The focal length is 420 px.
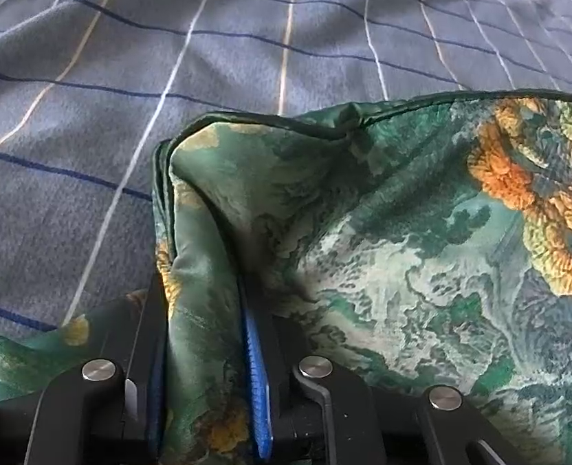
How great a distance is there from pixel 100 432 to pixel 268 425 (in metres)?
0.029

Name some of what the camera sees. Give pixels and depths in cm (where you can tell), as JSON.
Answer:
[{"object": "green silky garment", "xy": [443, 263]}, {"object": "blue-grey checked duvet", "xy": [134, 15], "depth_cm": 17.1}]

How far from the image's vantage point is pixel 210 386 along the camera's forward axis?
0.271 feet

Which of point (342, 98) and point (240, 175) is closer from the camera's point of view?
point (240, 175)

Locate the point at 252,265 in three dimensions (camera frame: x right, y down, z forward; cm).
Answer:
(-0.9, 0.9, 11.6)

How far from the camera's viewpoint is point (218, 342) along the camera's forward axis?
0.090 meters

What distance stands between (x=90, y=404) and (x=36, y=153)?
0.094m

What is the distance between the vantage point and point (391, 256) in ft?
0.408

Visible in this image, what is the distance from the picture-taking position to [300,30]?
0.643 ft

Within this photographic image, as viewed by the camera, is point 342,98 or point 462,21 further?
point 462,21

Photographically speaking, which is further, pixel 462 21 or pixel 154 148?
pixel 462 21

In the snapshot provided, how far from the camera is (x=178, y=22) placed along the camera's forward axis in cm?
17.8

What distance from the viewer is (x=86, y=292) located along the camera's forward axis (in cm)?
10.4

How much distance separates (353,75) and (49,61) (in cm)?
13.6

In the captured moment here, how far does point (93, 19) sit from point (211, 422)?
177mm

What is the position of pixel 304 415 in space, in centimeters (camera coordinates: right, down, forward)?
(0.5, 3.4, 7.4)

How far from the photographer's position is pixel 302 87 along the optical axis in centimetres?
17.2

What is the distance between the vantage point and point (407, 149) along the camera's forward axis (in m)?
0.137
